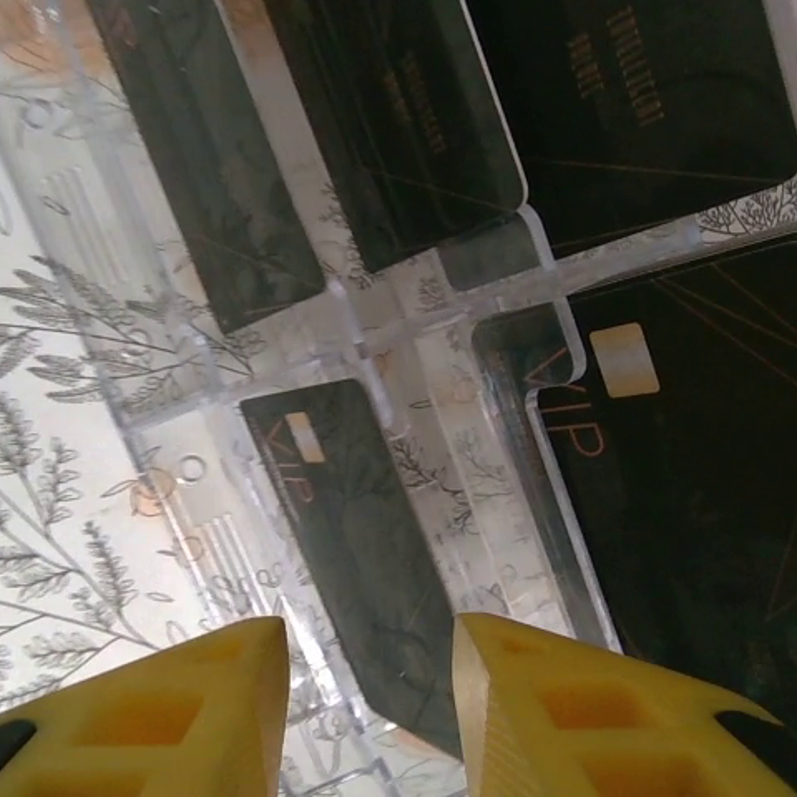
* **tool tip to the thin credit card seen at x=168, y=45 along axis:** 6.9 cm
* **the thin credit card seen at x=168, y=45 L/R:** left
